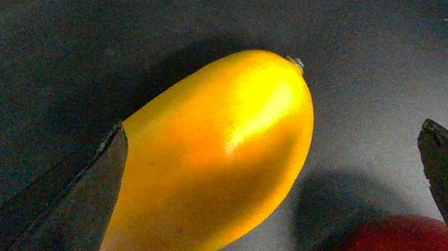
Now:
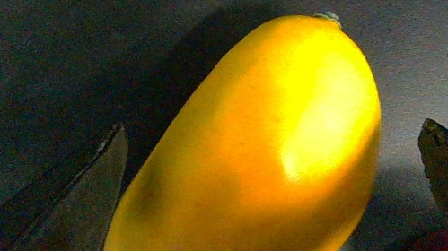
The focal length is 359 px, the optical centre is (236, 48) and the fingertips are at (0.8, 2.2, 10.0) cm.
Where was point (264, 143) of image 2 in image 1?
[216, 134]
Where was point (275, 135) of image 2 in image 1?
[225, 131]
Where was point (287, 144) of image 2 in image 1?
[234, 139]
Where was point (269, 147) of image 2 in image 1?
[220, 138]
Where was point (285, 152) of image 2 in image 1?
[230, 145]
